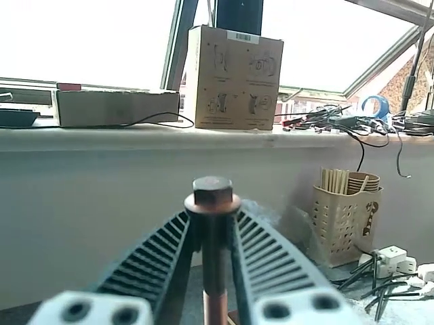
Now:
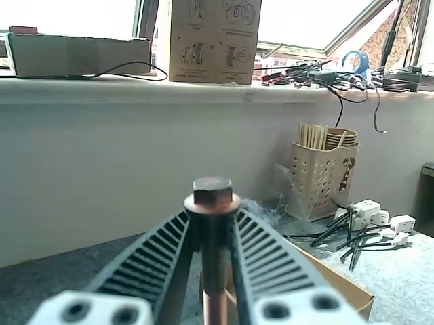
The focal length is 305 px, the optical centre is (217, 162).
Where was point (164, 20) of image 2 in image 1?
[192, 74]
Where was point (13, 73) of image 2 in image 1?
[57, 123]
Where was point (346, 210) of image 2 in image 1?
[370, 257]
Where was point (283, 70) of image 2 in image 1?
[304, 116]
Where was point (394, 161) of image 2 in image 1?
[420, 205]
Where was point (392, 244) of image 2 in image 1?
[421, 295]
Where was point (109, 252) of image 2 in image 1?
hidden
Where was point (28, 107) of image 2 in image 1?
[68, 153]
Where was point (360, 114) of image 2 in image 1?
[382, 158]
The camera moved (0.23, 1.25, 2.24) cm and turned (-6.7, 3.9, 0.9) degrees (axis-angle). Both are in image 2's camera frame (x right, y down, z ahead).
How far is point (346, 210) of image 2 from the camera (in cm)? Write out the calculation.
Same point in image 1: (370, 257)
Lens distortion: small
Corrected for the turn = (370, 257) rotated by (6.7, -3.9, -0.9) degrees = (342, 215)
Parallax in y = 215 - 210 = 5 px, too small to triangulate
Estimated depth ~ 64.6 cm
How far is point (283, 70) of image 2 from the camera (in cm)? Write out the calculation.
Same point in image 1: (304, 116)
Lens distortion: small
Corrected for the turn = (304, 116) rotated by (6.7, -3.9, -0.9) degrees = (283, 79)
Parallax in y = 79 - 70 = 9 px, too small to triangulate
Estimated depth ~ 77.8 cm
